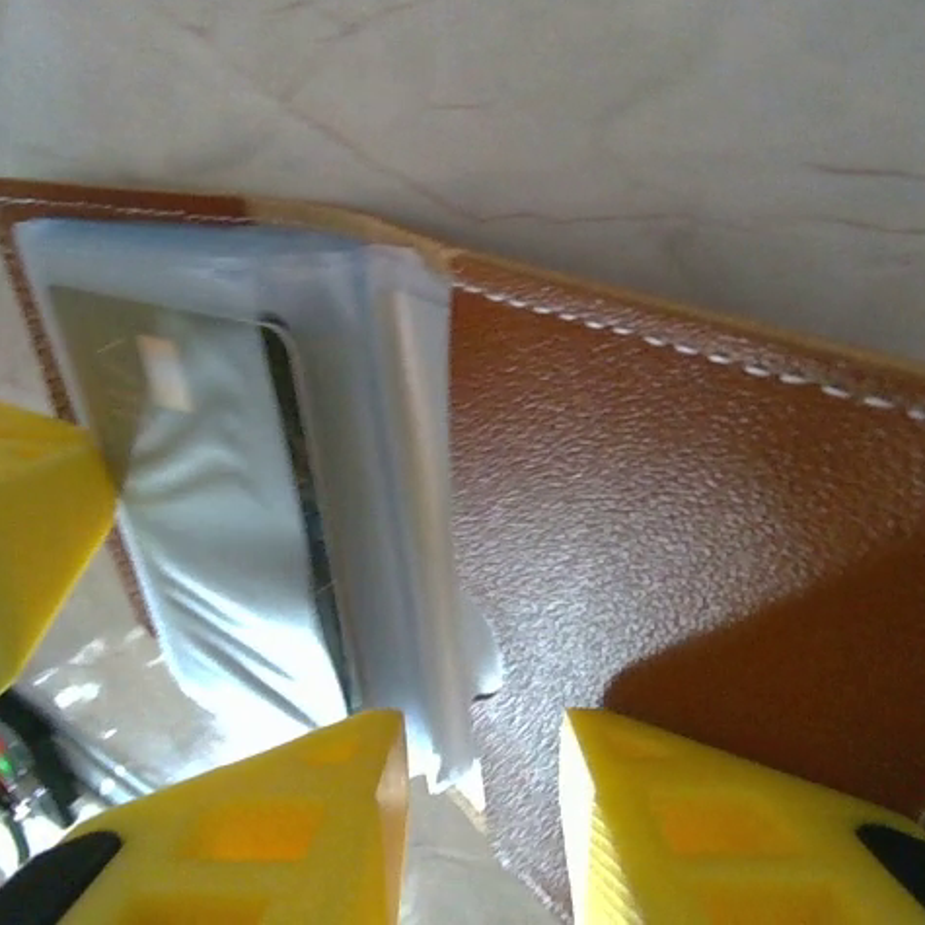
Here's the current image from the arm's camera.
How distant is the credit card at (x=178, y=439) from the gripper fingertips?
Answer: 65 mm
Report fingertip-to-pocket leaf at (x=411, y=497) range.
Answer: 32 mm
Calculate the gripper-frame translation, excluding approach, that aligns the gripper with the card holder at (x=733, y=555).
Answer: Right 24 mm, then up 31 mm
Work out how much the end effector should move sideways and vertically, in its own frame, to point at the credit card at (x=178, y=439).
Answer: Left 47 mm, then up 23 mm
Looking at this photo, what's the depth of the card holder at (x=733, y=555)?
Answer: 75 mm
